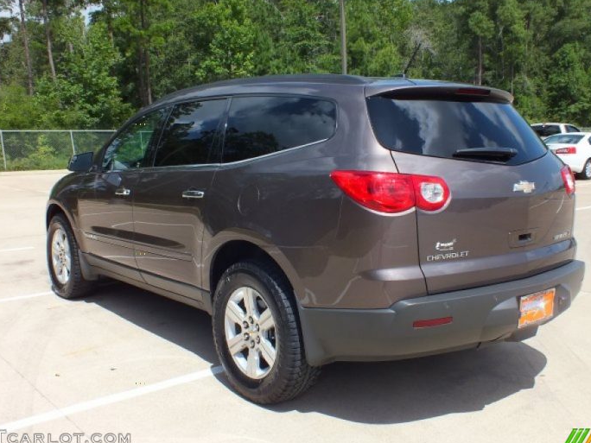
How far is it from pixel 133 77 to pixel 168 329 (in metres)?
39.5

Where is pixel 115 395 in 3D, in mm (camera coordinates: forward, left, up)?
(3758, 1119, -1079)

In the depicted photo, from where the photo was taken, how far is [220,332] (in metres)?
3.82

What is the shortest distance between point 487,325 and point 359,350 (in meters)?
0.70

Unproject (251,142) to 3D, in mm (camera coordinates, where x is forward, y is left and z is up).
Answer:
(3766, 281, 497)

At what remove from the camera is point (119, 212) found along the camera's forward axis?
4895 millimetres

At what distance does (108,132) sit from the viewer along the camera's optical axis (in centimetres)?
2771

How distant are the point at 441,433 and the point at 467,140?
1.63 m

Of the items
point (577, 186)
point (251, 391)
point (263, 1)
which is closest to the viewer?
point (251, 391)

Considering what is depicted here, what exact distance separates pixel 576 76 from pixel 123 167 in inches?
2248

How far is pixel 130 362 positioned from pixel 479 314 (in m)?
2.50

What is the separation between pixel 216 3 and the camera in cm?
3988

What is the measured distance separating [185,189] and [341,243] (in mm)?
1462

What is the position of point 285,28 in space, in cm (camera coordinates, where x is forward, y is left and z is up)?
(4062, 68, 1319)

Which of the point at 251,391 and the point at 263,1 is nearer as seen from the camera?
the point at 251,391

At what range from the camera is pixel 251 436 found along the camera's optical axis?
10.6 feet

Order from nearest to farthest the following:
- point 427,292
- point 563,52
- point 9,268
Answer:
point 427,292, point 9,268, point 563,52

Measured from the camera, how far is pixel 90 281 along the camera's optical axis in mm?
5752

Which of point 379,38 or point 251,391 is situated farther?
point 379,38

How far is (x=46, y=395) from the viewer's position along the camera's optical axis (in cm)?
376

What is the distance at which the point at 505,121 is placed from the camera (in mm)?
3720

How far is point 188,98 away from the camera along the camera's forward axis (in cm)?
448

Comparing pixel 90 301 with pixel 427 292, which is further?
pixel 90 301
